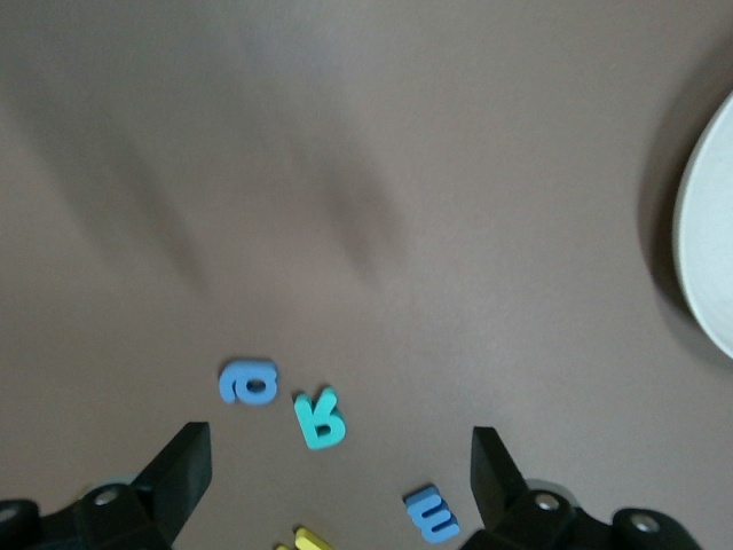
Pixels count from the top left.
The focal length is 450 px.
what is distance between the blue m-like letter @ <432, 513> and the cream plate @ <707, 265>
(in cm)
22.3 cm
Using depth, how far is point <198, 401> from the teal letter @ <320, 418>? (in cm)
7.4 cm
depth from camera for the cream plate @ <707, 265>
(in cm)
24.7 cm
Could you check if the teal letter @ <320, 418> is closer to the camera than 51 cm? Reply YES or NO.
YES
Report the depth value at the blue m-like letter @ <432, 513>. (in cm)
28.8 cm
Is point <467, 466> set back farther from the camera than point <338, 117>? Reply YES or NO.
YES
